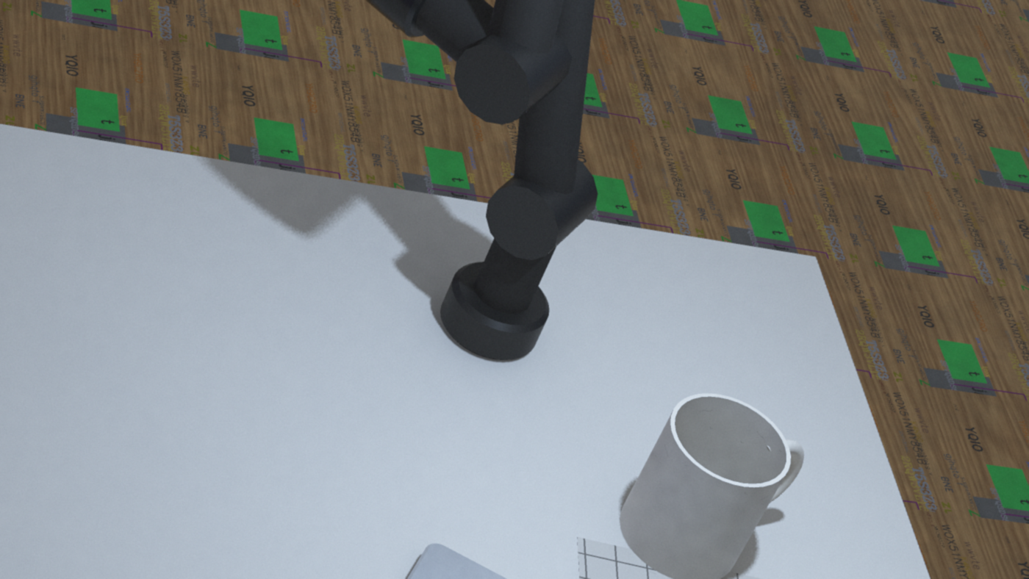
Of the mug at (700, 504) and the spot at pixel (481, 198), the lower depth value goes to the mug at (700, 504).
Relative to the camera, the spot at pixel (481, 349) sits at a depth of 6 feet.
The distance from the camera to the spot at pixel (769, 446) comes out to 6 feet.
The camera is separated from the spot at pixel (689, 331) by 7 feet.
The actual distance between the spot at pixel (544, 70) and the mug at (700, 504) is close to 1 foot.
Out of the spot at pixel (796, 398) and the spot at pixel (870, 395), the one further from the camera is the spot at pixel (870, 395).
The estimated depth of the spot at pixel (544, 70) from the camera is 6 feet.
